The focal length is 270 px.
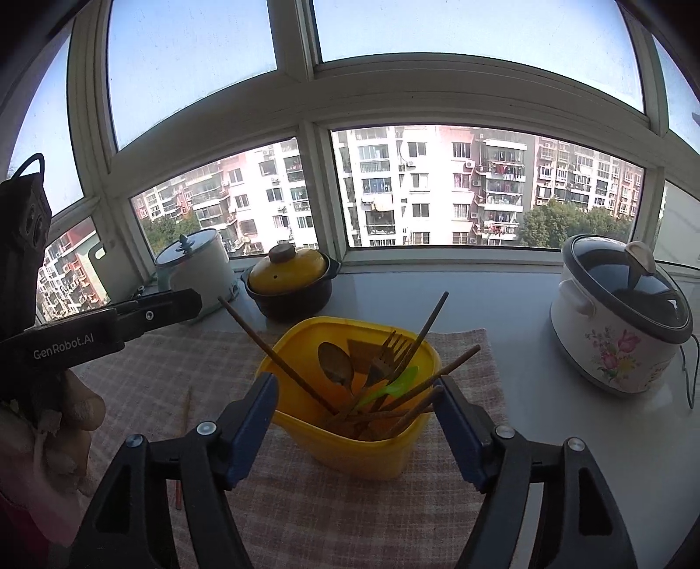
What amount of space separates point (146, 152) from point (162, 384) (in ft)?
1.90

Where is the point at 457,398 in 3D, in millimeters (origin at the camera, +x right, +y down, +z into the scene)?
(39, 35, 92)

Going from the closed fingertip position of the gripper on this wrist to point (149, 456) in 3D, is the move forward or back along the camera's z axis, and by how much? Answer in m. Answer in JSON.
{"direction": "back", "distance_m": 0.075}

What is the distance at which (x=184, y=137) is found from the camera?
17.22 inches

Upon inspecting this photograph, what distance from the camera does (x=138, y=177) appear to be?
507 millimetres

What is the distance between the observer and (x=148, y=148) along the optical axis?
0.45m

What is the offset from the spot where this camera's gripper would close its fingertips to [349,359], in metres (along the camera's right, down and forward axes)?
(-0.005, 0.022, 0.153)

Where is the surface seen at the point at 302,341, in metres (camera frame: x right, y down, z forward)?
(-0.050, 0.036, 0.263)

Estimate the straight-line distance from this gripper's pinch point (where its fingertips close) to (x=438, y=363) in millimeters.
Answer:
99

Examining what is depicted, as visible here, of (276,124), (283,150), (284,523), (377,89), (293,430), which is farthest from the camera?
(283,150)

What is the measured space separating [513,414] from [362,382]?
0.666 feet

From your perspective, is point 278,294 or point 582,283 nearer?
point 582,283

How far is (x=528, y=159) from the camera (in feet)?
1.39

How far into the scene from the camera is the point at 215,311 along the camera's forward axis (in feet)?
1.81

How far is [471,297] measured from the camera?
48.1 centimetres

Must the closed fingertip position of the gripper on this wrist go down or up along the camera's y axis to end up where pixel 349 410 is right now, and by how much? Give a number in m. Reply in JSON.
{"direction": "down", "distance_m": 0.069}

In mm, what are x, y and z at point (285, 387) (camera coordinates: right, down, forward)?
(-65, 79, 245)

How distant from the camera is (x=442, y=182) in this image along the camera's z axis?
505mm

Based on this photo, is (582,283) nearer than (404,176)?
Yes

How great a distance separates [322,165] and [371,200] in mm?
134

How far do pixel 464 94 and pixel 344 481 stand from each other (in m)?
0.60

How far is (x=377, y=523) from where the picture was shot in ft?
0.68

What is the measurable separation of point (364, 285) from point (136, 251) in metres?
0.78

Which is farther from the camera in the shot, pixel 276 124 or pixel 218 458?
pixel 276 124

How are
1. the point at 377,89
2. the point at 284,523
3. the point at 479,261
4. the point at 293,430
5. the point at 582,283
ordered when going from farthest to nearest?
the point at 479,261, the point at 377,89, the point at 582,283, the point at 284,523, the point at 293,430

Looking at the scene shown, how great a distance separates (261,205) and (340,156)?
9.00 inches

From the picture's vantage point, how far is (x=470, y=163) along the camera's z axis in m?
0.47
